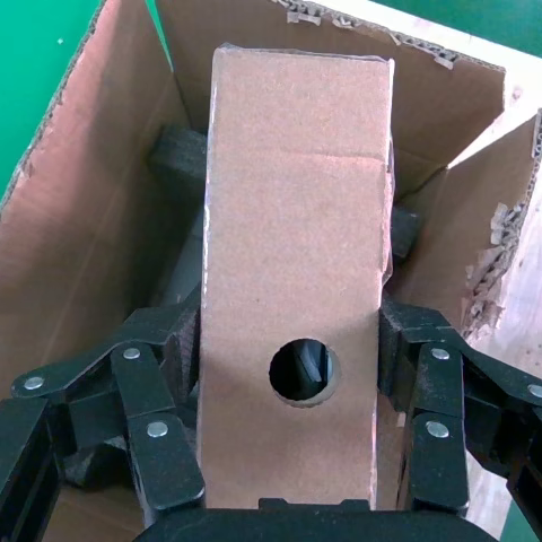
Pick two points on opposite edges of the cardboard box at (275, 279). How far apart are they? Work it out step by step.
True span ≈ 5.0 cm
Endpoints: (203, 276), (382, 284)
Span in the image = √((382 − 203)² + (284 − 276)²) = 179 px
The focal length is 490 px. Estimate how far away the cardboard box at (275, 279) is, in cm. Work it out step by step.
Depth = focal length × true span / span in the image = 490 × 5.0 / 179 = 13.7 cm
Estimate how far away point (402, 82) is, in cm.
33.1
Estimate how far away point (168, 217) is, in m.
0.56
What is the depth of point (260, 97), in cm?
13.6
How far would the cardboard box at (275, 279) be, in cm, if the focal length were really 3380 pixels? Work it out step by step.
Depth = focal length × true span / span in the image = 3380 × 5.0 / 179 = 94.4 cm
